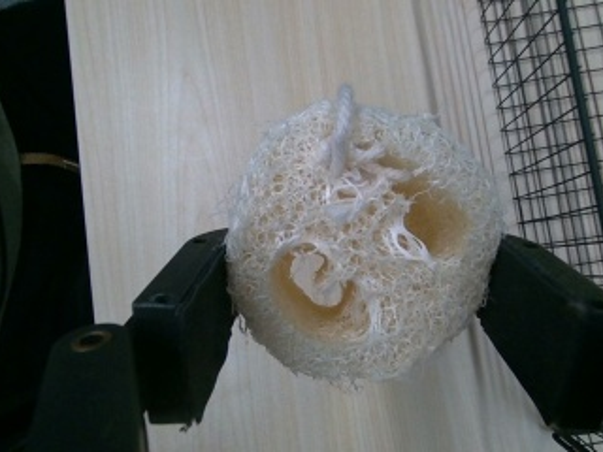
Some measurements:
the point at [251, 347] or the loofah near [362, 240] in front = The loofah near [362, 240]
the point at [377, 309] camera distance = 80 millimeters
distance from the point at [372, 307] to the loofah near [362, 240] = 14 millimeters
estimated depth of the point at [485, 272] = 85 millimeters
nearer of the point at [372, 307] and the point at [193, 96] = The point at [372, 307]
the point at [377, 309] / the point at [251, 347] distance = 164 millimeters
